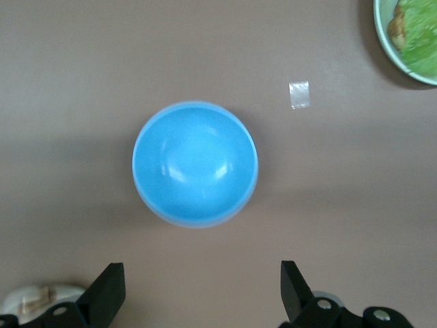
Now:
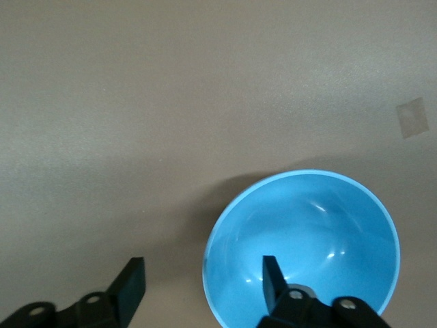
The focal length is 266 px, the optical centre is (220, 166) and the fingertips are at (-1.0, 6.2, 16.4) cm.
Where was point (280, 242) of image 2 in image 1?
[192, 156]
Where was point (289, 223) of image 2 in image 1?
[199, 144]
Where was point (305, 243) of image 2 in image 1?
[208, 160]
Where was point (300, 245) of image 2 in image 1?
[204, 160]
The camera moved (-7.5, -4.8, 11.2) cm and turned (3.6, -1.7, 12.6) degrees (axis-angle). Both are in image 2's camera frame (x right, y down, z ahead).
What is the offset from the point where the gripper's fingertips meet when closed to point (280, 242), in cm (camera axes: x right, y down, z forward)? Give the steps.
Match in image 1: (192, 156)
Lens distortion: small
With the camera's turn undone = (192, 156) rotated by (-3.6, 1.7, -12.6) degrees = (200, 178)
Shift in x = 200 - 280 = -80 px
Pixels from centre = 200 - 220 = -20 px
Depth = (focal length * move right - pixels from centre * move ahead) / shift = (266 * (-7.5) - (-20) * 11.2) / (-80) = (-1995 - (-224)) / (-80) = -1771 / (-80) = 22.1 cm
Right of the camera = (x - centre x) * depth / focal length = (280 - 220) * 22.1 / 266 = 5.0 cm
Down from the camera = (y - centre y) * depth / focal length = (242 - 166) * 22.1 / 266 = 6.3 cm
Offset = (right, down, depth) - fingertips = (5.0, 6.3, 22.1) - (-1.0, 6.2, 16.4) = (6.0, 0.1, 5.7) cm
Would the fingertips close on that exact spot? no
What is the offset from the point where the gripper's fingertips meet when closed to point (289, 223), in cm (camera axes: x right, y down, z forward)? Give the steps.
Match in image 1: (199, 144)
Lens distortion: small
With the camera's turn undone = (199, 144) rotated by (-3.6, 1.7, -12.6) degrees = (204, 165)
Shift in x = 204 - 289 = -85 px
Pixels from centre = 204 - 220 = -16 px
Depth = (focal length * move right - pixels from centre * move ahead) / shift = (266 * (-7.5) - (-16) * 11.2) / (-85) = (-1995 - (-179.2)) / (-85) = -1815.8 / (-85) = 21.4 cm
Right of the camera = (x - centre x) * depth / focal length = (289 - 220) * 21.4 / 266 = 5.6 cm
Down from the camera = (y - centre y) * depth / focal length = (223 - 166) * 21.4 / 266 = 4.6 cm
Offset = (right, down, depth) - fingertips = (5.6, 4.6, 21.4) - (-1.0, 6.2, 16.4) = (6.6, -1.6, 5.0) cm
Would the fingertips close on that exact spot? no
